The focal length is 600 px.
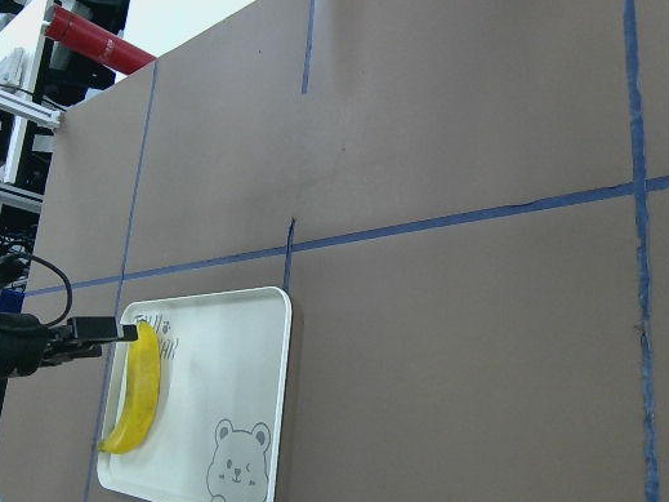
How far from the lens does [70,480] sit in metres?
0.947

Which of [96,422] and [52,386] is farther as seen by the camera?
[52,386]

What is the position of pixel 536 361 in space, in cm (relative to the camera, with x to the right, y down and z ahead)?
(16.4, 9.0, 47.2)

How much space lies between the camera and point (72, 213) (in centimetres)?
118.8

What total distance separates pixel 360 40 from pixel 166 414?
1.776 feet

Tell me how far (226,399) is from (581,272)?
1.481 ft

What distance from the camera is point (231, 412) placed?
0.716 m

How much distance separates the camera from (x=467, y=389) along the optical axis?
50.9 cm

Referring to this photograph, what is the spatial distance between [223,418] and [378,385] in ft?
0.787

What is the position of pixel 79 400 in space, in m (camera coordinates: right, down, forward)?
(-0.414, 0.243, 0.987)

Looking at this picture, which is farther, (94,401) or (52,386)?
(52,386)

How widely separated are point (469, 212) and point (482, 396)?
169mm

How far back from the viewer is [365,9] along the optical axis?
28.50 inches

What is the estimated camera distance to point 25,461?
107.2cm

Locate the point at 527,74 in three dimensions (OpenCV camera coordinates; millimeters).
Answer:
(178, -162, 543)

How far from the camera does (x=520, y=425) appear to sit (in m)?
0.469

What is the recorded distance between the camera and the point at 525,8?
0.563 metres

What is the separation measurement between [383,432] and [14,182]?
1.710 m

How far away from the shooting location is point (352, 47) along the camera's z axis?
0.725 metres

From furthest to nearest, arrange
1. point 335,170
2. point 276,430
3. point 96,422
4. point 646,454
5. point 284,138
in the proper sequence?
point 96,422, point 284,138, point 335,170, point 276,430, point 646,454

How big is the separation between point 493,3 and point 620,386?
1.270 ft

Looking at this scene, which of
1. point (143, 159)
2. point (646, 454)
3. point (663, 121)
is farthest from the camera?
point (143, 159)

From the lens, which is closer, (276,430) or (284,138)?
(276,430)
